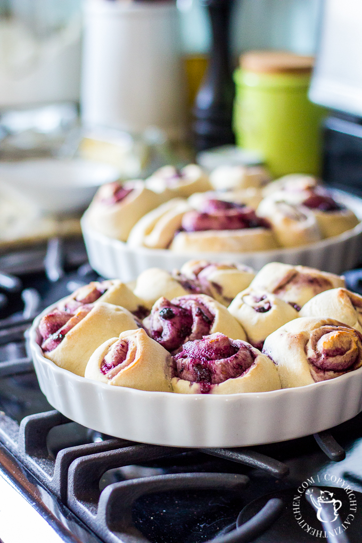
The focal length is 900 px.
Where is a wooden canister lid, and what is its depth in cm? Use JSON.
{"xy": [276, 62], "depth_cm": 123.1}
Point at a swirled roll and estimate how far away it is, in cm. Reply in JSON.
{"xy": [222, 368], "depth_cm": 65.7}
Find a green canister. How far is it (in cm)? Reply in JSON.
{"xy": [278, 112], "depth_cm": 124.8}
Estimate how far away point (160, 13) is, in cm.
136.1
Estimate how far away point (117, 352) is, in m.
0.673
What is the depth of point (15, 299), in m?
0.958
